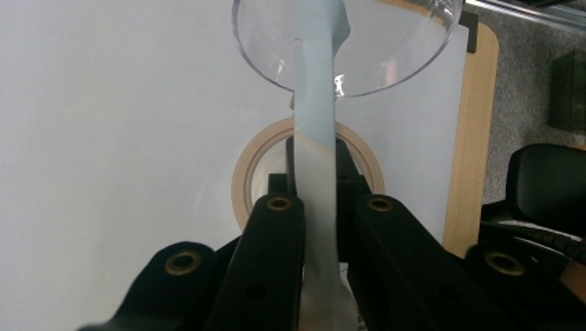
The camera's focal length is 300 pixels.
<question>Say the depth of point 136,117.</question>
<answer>~24 centimeters</answer>
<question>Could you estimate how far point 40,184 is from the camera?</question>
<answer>~23 centimeters</answer>
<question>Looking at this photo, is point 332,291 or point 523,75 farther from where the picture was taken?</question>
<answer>Point 523,75</answer>
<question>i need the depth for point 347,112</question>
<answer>~26 centimeters</answer>
